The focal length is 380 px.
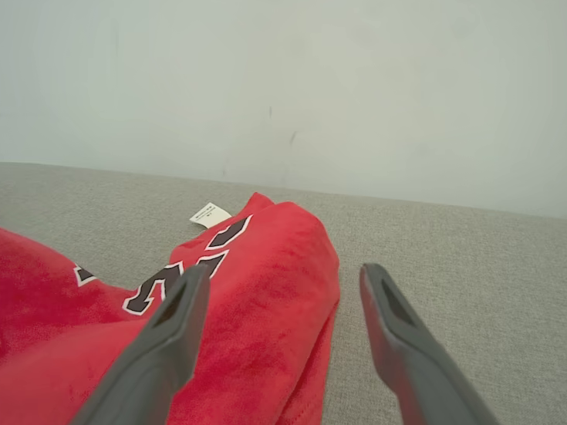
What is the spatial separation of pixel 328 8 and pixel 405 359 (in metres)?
0.464

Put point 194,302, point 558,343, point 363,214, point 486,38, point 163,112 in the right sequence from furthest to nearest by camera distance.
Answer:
point 163,112 → point 486,38 → point 363,214 → point 558,343 → point 194,302

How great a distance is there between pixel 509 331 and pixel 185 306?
0.203 m

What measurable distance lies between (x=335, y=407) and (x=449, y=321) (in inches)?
3.55

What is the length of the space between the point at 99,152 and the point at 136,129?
9.7 centimetres

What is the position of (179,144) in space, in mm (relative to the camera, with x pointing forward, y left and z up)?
(605, 164, 106)

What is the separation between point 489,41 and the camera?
41.7 cm

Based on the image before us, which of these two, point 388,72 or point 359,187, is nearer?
point 388,72

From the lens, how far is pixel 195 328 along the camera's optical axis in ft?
0.294

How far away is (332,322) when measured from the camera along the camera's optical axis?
21.5 centimetres

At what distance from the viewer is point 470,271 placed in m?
0.260

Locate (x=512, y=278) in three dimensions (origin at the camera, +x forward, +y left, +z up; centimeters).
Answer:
(25.3, -15.8, -4.5)

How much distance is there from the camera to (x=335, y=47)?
0.469m

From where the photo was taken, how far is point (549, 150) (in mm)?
449

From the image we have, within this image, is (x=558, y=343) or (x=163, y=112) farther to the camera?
(x=163, y=112)

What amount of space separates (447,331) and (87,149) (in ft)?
2.142

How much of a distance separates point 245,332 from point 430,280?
150 mm

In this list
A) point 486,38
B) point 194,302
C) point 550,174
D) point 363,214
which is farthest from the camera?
point 550,174

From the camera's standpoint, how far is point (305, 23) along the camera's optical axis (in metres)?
0.467

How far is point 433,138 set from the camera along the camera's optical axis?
48.5 cm

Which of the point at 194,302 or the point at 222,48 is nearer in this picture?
the point at 194,302

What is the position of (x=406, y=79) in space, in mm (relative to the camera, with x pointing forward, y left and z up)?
(462, -148, 160)

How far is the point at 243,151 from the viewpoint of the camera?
57.7 centimetres
